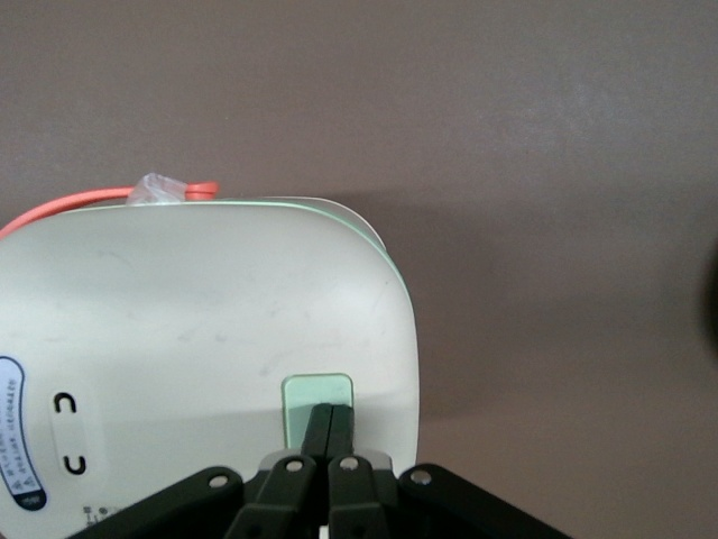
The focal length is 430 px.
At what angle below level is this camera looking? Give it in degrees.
79°
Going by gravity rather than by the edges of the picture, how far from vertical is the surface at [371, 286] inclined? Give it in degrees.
56°
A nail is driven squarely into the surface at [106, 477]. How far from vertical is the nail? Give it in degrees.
2°
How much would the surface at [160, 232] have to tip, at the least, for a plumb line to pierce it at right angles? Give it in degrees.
29°
